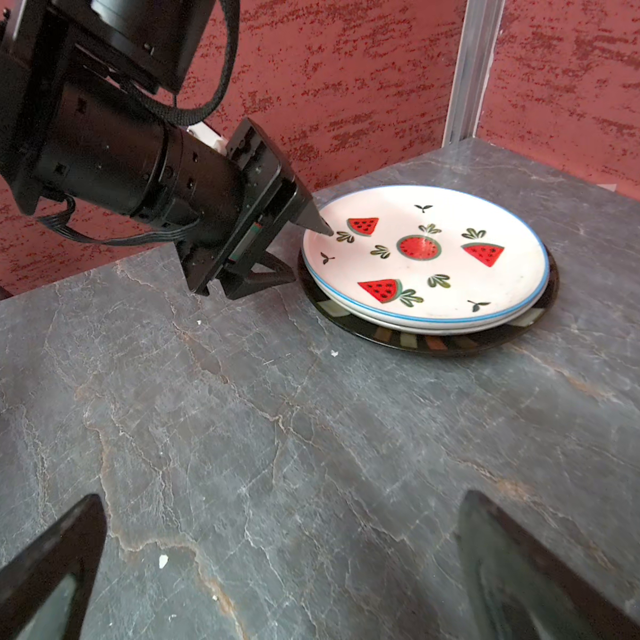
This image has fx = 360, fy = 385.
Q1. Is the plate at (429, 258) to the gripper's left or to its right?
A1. right

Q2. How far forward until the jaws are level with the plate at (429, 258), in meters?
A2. around 0.249 meters

